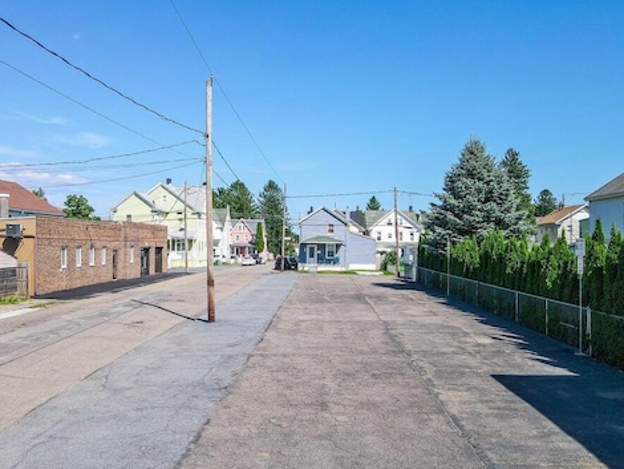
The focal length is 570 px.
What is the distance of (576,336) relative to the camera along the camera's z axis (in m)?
14.1

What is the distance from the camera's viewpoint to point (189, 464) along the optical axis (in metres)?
6.29

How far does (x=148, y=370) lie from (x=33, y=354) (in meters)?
3.88

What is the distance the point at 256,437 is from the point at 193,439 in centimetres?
81

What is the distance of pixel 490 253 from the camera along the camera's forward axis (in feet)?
76.1

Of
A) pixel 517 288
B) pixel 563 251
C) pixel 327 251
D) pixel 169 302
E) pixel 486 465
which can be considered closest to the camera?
pixel 486 465

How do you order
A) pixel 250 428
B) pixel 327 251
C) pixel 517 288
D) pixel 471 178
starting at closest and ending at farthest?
1. pixel 250 428
2. pixel 517 288
3. pixel 471 178
4. pixel 327 251

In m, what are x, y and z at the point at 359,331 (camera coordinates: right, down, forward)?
(1.39, 2.89, 16.95)

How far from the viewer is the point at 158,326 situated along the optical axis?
18166 millimetres

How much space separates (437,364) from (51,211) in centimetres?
4872

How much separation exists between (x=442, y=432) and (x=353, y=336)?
27.7 ft

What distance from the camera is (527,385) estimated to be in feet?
33.5

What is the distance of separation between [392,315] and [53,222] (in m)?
19.7

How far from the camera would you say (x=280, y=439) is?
7.17m

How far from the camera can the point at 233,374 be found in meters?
11.1

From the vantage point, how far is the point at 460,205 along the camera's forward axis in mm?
32929

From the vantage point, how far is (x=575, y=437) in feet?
24.0

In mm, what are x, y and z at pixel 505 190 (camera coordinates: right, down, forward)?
(11203, -2529, 33601)

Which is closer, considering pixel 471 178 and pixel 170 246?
pixel 471 178

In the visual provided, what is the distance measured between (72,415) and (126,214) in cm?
6241

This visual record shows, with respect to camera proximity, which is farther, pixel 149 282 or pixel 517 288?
pixel 149 282

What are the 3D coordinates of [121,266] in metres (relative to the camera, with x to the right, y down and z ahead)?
(-13.80, 2.32, 40.84)

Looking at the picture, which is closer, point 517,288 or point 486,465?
point 486,465
